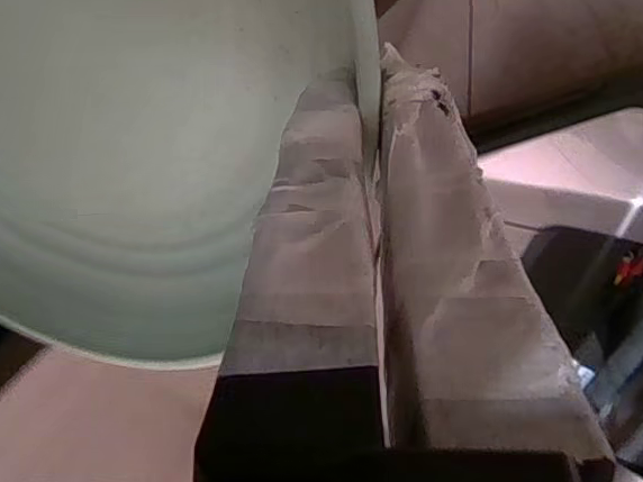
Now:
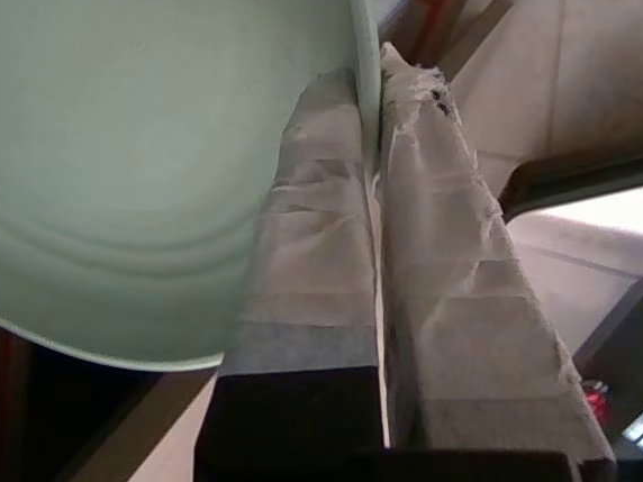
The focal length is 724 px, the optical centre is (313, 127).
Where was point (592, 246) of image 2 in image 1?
[494, 202]
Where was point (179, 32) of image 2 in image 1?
out of view
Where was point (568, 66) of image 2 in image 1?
[481, 42]
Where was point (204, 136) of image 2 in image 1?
[15, 42]
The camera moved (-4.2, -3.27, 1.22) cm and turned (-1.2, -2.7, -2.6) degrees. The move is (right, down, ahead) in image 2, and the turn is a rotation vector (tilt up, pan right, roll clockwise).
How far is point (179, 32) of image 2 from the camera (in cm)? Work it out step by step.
Match in image 1: out of view, so can't triangulate
Depth ≈ 17.2 cm
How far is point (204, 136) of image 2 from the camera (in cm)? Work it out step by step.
Match in image 1: (15, 42)
Lens distortion: small
Corrected for the turn = (15, 42) rotated by (1.2, 2.7, 2.6) degrees = (58, 16)
Parallax in x = 58 - 204 = -146 px
Pixels from centre = 58 - 313 = -255 px
Depth = (focal length × move right - pixels from centre × move ahead) / parallax = (724 × (-4.2) - (-255) × 1.22) / (-146) = (-3040.8 - (-311.1)) / (-146) = -2729.7 / (-146) = 18.7 cm
